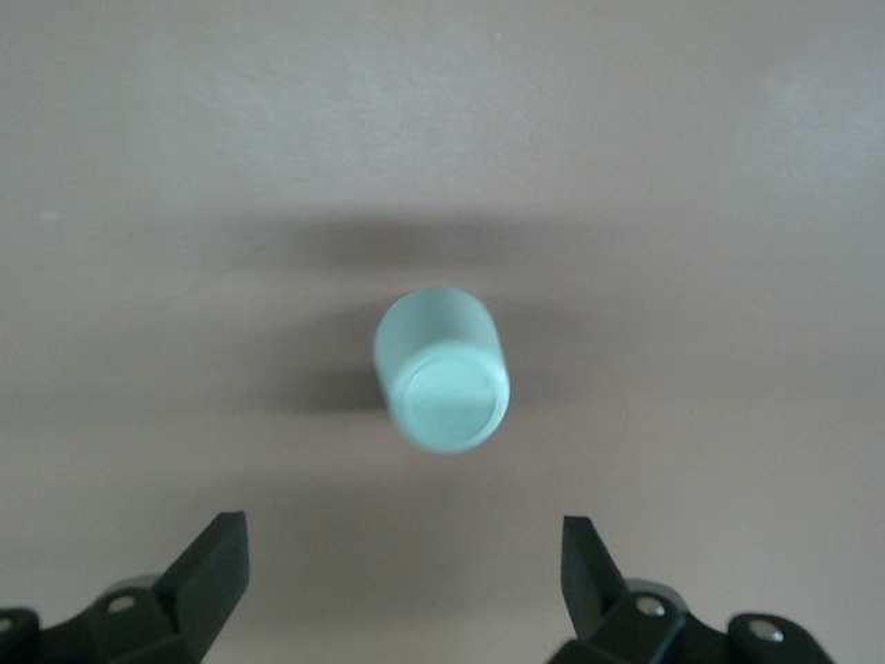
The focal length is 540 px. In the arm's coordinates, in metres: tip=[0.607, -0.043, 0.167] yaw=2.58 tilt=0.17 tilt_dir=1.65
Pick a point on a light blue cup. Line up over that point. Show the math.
Light blue cup: pixel (440, 367)
Going straight down, the gripper lands at: (400, 416)
Gap right in the image: about 0.018 m
Gap up in the image: about 0.023 m
Image right, in the arm's axes = (cos(yaw), sin(yaw)) = (cos(2.58), sin(2.58)) = (-0.846, 0.533)
Image up, in the arm's axes = (-sin(yaw), cos(yaw)) = (-0.533, -0.846)
Move = gap right * image right + gap up * image up = 0.018 * (-0.846, 0.533) + 0.023 * (-0.533, -0.846) = (-0.027, -0.010) m
New position = tip + move = (0.607, -0.043) + (-0.027, -0.010) = (0.580, -0.053) m
Distance to move = sqrt((-0.027)^2 + (-0.010)^2) = 0.029 m
Already lined up (within 0.02 m)? 0.029 >= 0.02, so no
